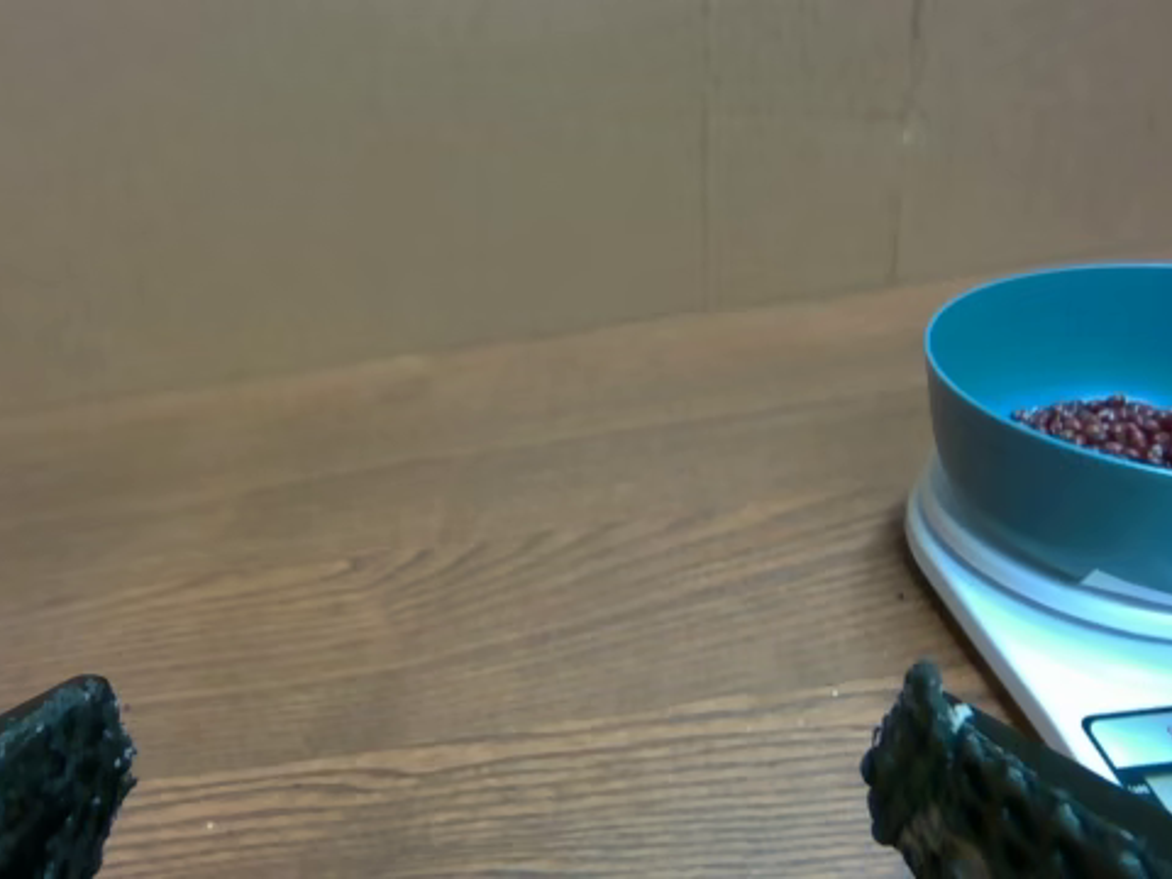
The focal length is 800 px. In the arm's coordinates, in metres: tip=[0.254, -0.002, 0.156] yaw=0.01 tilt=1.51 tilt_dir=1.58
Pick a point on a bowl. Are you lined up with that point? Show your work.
Bowl: at (1161, 333)
Where the gripper would land, going straight down: below the image
Gap right in the image ≈ 0.267 m
Gap up in the image ≈ 0.246 m
Image right, in the arm's axes = (cos(yaw), sin(yaw)) = (cos(0.01), sin(0.01)) = (1.000, 0.010)
Image up, in the arm's axes = (-sin(yaw), cos(yaw)) = (-0.010, 1.000)
Move = gap right * image right + gap up * image up = 0.267 * (1.000, 0.010) + 0.246 * (-0.010, 1.000) = (0.265, 0.249) m
New position = tip + move = (0.254, -0.002) + (0.265, 0.249) = (0.519, 0.247) m
Length of the move = sqrt(0.265^2 + 0.249^2) = 0.364 m
Lined up (within 0.02 m)? 0.364 >= 0.02, so no
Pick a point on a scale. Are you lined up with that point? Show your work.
Scale: at (1151, 684)
Where the gripper would land, going straight down: below the image
Gap right in the image ≈ 0.190 m
Gap up in the image ≈ 0.115 m
Image right, in the arm's axes = (cos(yaw), sin(yaw)) = (cos(0.01), sin(0.01)) = (1.000, 0.010)
Image up, in the arm's axes = (-sin(yaw), cos(yaw)) = (-0.010, 1.000)
Move = gap right * image right + gap up * image up = 0.190 * (1.000, 0.010) + 0.115 * (-0.010, 1.000) = (0.189, 0.117) m
New position = tip + move = (0.254, -0.002) + (0.189, 0.117) = (0.443, 0.115) m
Length of the move = sqrt(0.189^2 + 0.117^2) = 0.222 m
Lined up (within 0.02 m)? 0.222 >= 0.02, so no
